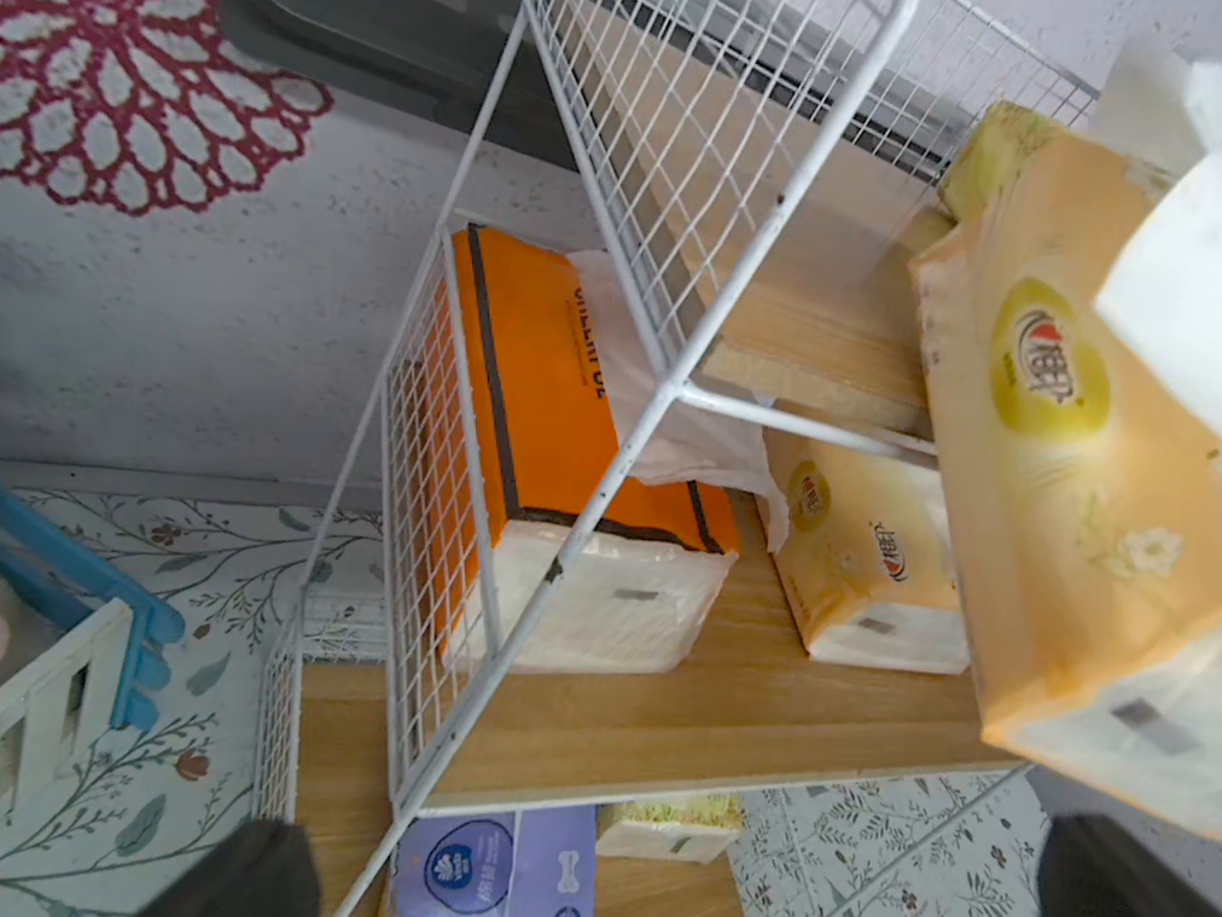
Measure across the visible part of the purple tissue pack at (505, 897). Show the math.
Physical size ≈ 10.4 cm
Edges: (388, 891), (592, 903)
Size in pixels = √((592 - 388)² + (903 - 891)²) = 204 px
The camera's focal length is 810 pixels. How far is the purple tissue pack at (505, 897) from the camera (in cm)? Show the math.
Distance from the camera = focal length · physical size / size in pixels = 810 · 10.4 / 204 = 41.3 cm
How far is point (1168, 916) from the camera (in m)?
0.072
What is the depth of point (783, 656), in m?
0.358
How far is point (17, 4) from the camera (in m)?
0.377
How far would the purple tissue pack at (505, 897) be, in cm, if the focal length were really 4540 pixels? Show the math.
Distance from the camera = focal length · physical size / size in pixels = 4540 · 10.4 / 204 = 231.5 cm
